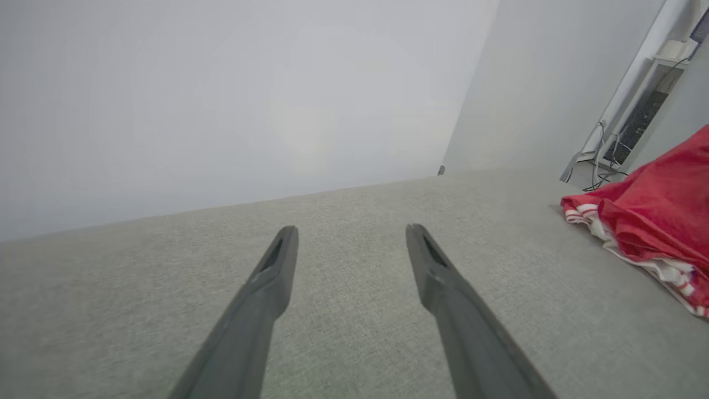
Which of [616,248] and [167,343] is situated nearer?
[167,343]

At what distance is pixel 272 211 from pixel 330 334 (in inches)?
5.40

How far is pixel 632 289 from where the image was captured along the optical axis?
226 mm

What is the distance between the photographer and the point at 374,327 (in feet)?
0.547

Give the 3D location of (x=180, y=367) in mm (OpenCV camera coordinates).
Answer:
(-91, 94, 138)

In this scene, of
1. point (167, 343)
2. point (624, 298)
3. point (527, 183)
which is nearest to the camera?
point (167, 343)

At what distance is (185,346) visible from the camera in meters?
0.147

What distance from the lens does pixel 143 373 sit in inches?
5.28

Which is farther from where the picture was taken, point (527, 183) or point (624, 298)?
point (527, 183)

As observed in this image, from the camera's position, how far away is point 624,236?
0.291 m

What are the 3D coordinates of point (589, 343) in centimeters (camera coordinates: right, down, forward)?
(16.3, 10.7, 17.7)

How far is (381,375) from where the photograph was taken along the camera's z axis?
0.474 feet

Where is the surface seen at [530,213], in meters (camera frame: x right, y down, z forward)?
(0.208, 0.028, 0.310)

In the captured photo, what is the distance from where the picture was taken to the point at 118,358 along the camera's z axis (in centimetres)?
13.9

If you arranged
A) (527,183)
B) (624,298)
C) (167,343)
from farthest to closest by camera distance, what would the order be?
1. (527,183)
2. (624,298)
3. (167,343)

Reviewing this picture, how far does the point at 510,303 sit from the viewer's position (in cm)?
19.7

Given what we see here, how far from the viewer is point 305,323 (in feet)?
0.537

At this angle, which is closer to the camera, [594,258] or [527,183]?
[594,258]

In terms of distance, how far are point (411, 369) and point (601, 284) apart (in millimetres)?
201

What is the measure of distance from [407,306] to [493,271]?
89 millimetres

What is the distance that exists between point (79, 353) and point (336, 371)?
0.142 meters

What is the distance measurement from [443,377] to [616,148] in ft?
4.984

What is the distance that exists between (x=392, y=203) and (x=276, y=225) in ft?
0.410
